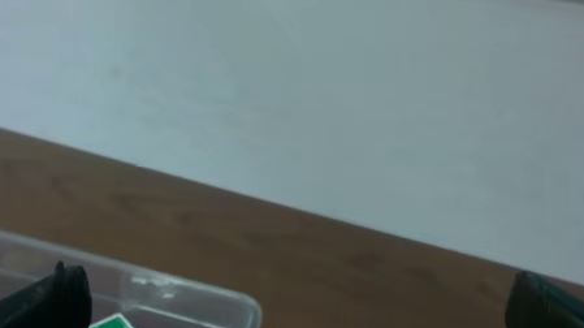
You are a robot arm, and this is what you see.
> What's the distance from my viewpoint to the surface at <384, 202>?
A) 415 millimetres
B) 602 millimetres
B
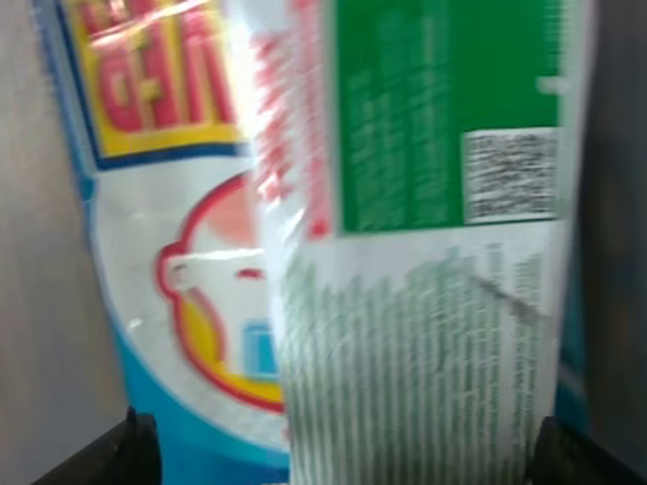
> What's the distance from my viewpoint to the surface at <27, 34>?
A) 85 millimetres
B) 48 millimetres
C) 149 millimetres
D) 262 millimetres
C
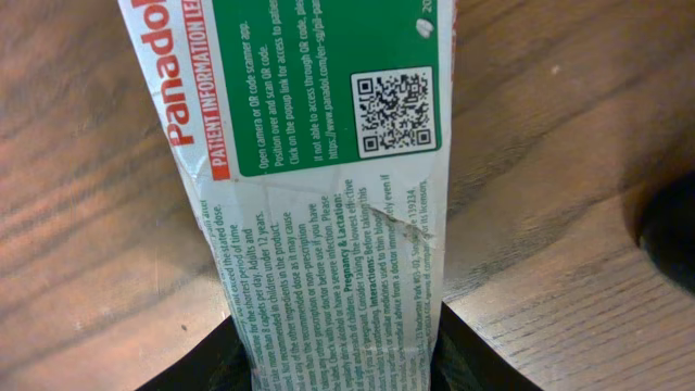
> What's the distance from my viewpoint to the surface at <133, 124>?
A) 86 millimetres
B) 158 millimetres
A
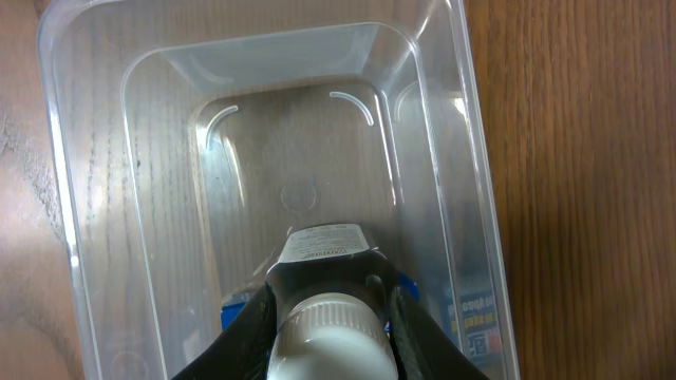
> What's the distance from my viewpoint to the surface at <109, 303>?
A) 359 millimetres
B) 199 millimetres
B
